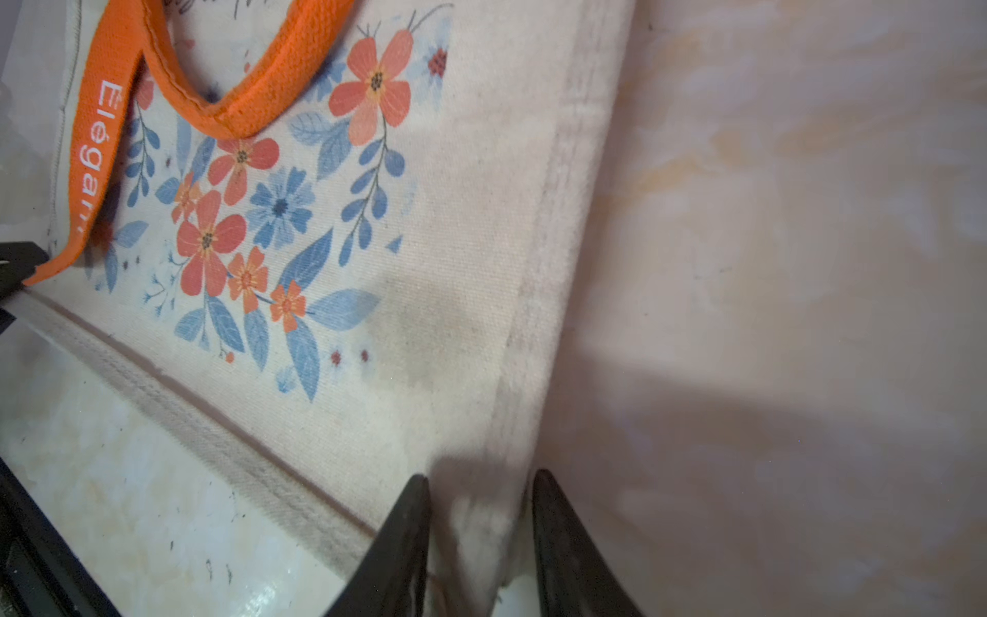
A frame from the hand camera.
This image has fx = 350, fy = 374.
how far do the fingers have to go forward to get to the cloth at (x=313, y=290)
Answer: I'd say 5.3 centimetres.
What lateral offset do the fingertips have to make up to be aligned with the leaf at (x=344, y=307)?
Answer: My estimate is 4.9 centimetres to the left.
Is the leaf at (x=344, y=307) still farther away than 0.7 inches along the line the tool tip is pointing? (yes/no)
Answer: yes
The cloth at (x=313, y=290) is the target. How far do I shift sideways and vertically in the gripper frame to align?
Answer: It's 6.4 centimetres to the left and 3.2 centimetres up.
